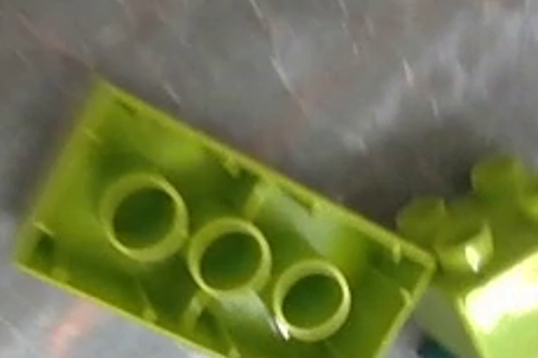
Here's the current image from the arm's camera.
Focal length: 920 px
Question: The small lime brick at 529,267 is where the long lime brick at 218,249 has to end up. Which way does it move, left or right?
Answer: right

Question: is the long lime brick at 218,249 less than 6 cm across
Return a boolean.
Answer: true

